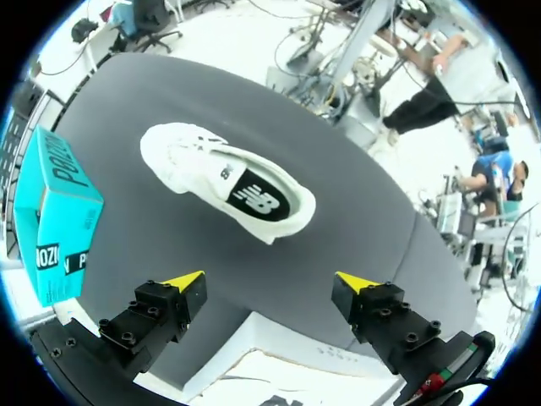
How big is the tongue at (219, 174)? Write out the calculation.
True size: about 4.0 cm
Endpoints: (212, 186), (231, 156)
Size in pixels = sqrt((231 - 212)^2 + (186 - 156)^2) = 36 px
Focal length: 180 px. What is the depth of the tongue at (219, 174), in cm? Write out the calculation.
Depth = focal length * true size / size in pixels = 180 * 4.0 / 36 = 20.0 cm
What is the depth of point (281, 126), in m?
0.303
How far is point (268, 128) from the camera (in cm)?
29.9
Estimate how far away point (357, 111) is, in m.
0.856
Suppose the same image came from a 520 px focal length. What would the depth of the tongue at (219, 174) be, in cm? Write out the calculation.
Depth = focal length * true size / size in pixels = 520 * 4.0 / 36 = 57.8 cm
